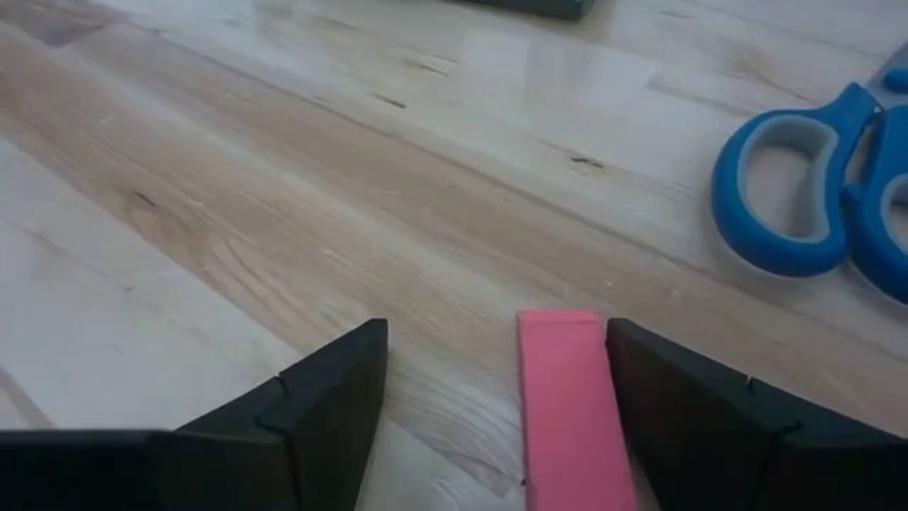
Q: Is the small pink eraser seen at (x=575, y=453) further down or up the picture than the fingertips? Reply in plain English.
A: In the picture, the small pink eraser seen at (x=575, y=453) appears further down.
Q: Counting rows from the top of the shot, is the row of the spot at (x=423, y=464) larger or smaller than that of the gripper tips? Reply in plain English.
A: The row number is larger for the spot at (x=423, y=464).
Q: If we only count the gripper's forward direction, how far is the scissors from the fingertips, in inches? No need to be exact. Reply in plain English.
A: The remaining forward travel before the fingers are even with the scissors is 1 in.
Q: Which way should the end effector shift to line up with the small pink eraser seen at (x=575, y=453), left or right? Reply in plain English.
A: Relative to the gripper, the small pink eraser is on the right.
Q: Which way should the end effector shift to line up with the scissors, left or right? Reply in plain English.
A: From the hand's current position, the scissors are to the right.
